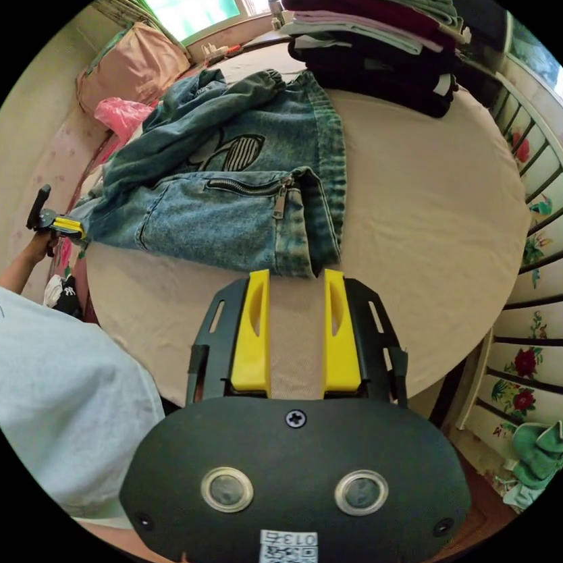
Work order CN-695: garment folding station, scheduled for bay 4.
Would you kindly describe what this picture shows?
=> A black and yellow gripper faces a blue denim garment and a stack of folded clothes on a covered table, while a person at the left holds another gripper.
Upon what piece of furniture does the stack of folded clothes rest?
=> A cloth-covered round table
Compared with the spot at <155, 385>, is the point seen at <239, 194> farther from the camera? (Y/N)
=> N
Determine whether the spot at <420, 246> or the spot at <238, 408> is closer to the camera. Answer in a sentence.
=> In the depth comparison of the spot at <420, 246> and the spot at <238, 408>, the closer one is the spot at <238, 408>.
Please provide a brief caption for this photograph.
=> Gripper facing a denim garment
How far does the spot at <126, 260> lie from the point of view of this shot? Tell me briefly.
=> The spot at <126, 260> sits 14 in from the camera.
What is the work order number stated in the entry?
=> CN-695
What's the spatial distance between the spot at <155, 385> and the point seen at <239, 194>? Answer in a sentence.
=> The direct distance between the spot at <155, 385> and the point seen at <239, 194> works out to 14 in.
